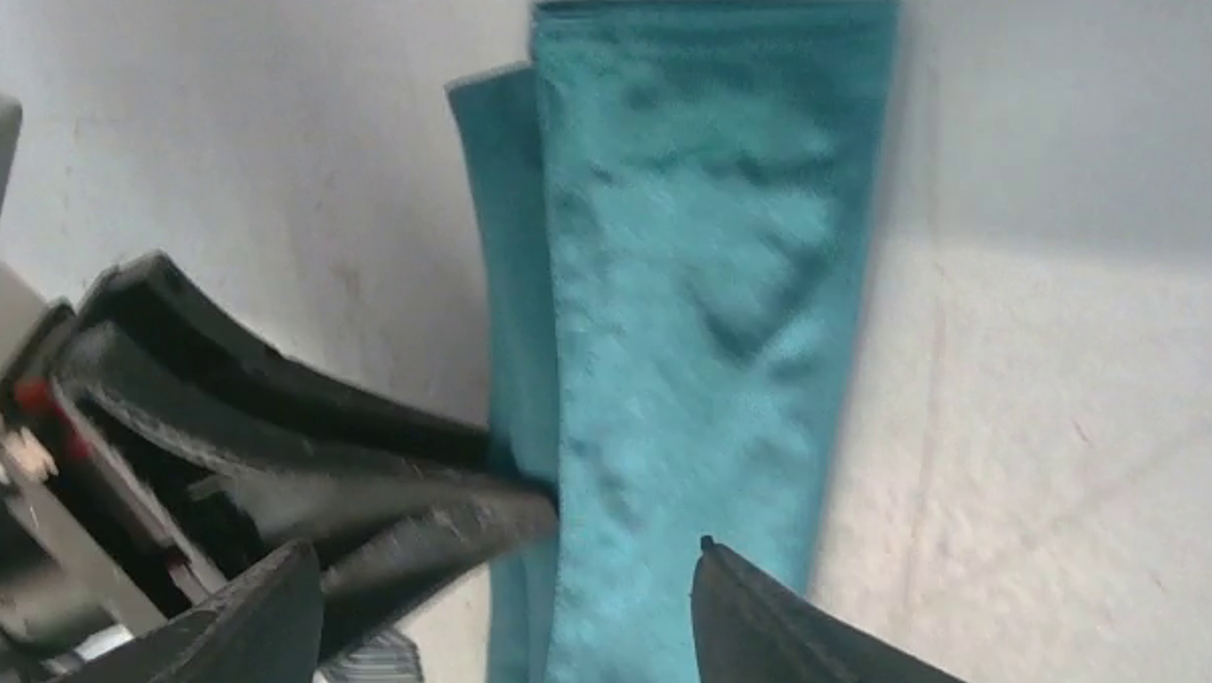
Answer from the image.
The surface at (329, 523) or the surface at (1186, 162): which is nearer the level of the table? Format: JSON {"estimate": "surface at (1186, 162)"}
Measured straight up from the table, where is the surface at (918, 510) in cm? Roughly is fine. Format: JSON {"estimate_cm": 0}
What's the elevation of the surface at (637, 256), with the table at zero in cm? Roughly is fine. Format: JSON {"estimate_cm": 2}
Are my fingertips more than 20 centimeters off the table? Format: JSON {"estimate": false}
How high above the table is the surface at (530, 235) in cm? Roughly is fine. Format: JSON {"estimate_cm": 2}
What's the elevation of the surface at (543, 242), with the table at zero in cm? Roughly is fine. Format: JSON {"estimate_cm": 2}
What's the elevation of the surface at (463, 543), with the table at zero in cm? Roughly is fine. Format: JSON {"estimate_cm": 4}
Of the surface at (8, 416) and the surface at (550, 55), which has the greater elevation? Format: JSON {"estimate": "surface at (8, 416)"}
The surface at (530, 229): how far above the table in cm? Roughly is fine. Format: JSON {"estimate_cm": 2}
